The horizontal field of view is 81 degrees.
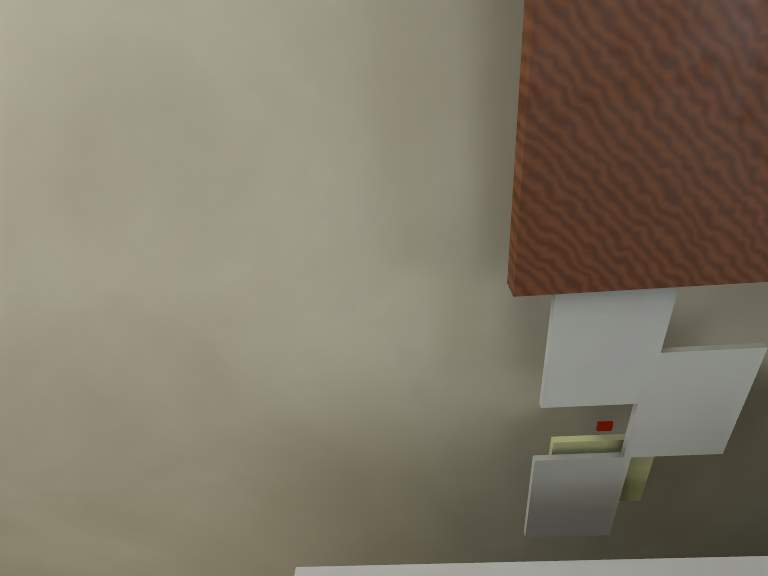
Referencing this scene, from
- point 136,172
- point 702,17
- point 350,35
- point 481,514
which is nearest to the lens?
point 702,17

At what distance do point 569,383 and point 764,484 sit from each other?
1.826ft

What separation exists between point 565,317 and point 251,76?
43.4 cm

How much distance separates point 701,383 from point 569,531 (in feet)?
1.05

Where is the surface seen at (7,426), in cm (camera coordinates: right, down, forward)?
(-64.0, 23.5, 76.1)

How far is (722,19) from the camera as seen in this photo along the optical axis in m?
0.34

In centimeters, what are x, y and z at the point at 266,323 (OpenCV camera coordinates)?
(-16.9, 5.1, 64.3)

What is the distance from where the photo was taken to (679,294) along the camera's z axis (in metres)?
0.60

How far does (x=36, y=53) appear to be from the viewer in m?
0.48

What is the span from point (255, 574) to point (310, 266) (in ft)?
2.55

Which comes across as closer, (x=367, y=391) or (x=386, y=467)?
(x=367, y=391)

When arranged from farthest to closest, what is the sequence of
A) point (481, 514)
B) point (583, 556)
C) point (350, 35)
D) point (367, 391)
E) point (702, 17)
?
point (583, 556) → point (481, 514) → point (367, 391) → point (350, 35) → point (702, 17)

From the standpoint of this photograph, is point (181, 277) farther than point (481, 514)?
No

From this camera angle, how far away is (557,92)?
1.217ft

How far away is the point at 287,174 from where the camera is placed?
535 millimetres

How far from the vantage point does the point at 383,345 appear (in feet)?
2.16

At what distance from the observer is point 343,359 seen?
67.3 centimetres

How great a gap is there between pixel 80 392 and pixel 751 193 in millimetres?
915

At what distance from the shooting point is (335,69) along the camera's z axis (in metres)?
0.48

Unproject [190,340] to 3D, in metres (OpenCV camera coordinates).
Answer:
(-0.286, 0.078, 0.661)

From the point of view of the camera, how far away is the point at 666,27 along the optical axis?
0.35m

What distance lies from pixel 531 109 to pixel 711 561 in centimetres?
52.0

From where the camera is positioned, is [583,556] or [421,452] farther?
[583,556]
